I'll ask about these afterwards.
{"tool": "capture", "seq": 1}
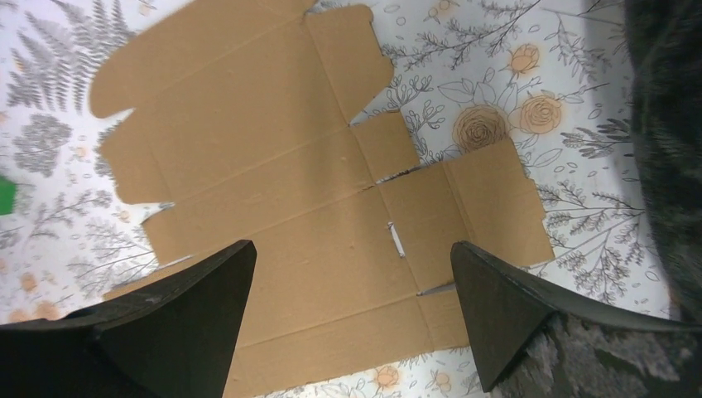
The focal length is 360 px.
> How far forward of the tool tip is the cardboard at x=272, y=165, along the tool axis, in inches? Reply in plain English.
Around 5.0 inches forward.
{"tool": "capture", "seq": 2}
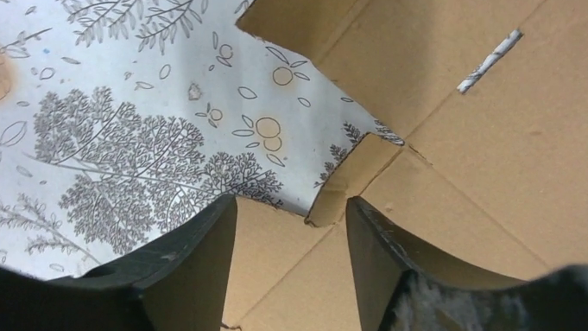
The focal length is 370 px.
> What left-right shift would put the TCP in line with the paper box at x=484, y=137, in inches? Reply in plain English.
From here, 3.2 inches to the right.
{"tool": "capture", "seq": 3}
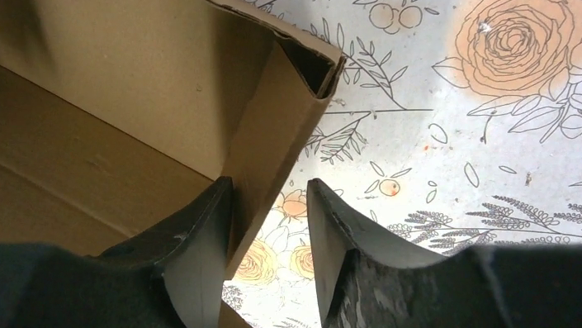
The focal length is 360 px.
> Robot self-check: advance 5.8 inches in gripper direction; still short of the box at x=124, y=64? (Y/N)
N
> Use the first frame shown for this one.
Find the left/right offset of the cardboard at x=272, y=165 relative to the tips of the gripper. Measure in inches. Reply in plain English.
My estimate is 2.6 inches to the left.
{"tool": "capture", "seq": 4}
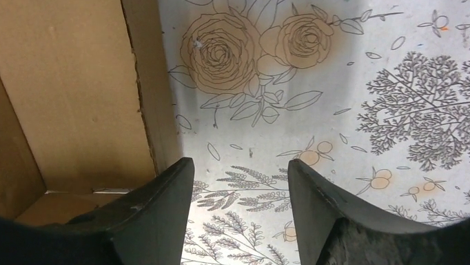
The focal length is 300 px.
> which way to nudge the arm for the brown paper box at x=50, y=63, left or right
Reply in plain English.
Hmm, left.
